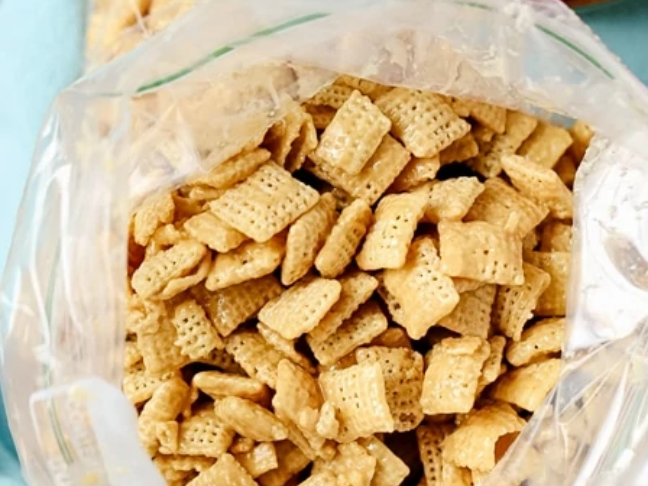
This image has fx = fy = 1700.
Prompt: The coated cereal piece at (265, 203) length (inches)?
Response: 1.0 inches.

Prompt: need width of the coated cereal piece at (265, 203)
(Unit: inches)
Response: 0.7 inches.

